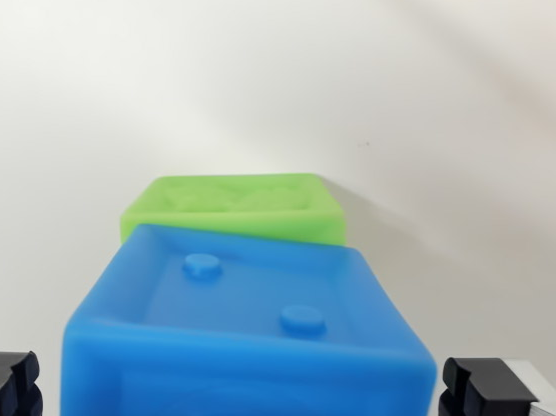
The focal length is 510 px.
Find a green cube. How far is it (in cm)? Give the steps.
Position in the image: (273, 206)
Edge pixels: (129, 206), (341, 209)
Apparent size = sqrt((341 - 129)**2 + (209 - 206)**2) = 212 px
Real size ~ 5.3 cm
Depth = focal length * real size / apparent size = 510 * 5.3 / 212 = 12.8 cm
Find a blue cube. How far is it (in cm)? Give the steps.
Position in the image: (224, 353)
Edge pixels: (63, 349), (425, 349)
Apparent size = 425 - 63 = 362 px
Real size ~ 5.3 cm
Depth = focal length * real size / apparent size = 510 * 5.3 / 362 = 7.5 cm
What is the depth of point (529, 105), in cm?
16.2
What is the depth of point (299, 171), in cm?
16.7
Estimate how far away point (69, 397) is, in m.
0.073
